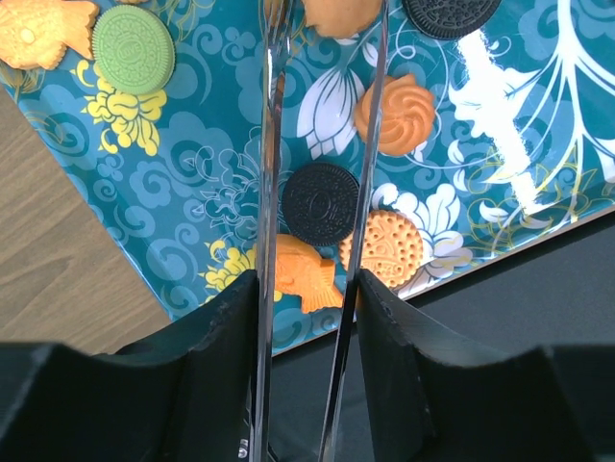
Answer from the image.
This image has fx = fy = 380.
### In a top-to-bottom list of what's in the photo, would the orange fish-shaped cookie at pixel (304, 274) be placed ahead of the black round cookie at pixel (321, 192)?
no

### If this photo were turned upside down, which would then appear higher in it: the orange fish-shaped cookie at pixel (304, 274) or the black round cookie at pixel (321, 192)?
the orange fish-shaped cookie

